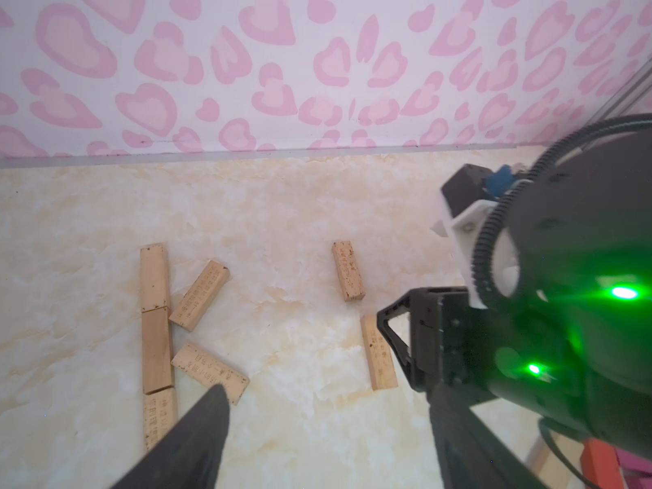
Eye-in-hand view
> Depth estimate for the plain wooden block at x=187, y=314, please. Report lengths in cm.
Seen from the camera, the plain wooden block at x=187, y=314 lies at a depth of 29.5 cm.
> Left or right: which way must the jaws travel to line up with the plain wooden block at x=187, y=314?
With the gripper as reference, the plain wooden block at x=187, y=314 sits to the left.
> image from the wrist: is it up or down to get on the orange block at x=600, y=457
In my own camera frame, to point at the orange block at x=600, y=457 I have to go down.
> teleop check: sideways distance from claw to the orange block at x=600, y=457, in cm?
Laterally, the orange block at x=600, y=457 lies away from the gripper tips by 28.3 cm to the right.
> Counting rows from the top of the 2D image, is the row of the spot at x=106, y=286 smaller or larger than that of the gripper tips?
The row number is smaller for the spot at x=106, y=286.
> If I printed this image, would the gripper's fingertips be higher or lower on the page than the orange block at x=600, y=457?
The gripper's fingertips are higher in the image.
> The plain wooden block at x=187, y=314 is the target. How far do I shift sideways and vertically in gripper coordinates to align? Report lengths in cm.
In the gripper's frame, pointing the fingers straight at the plain wooden block at x=187, y=314 calls for a shift of 15.4 cm to the left and 11.0 cm down.
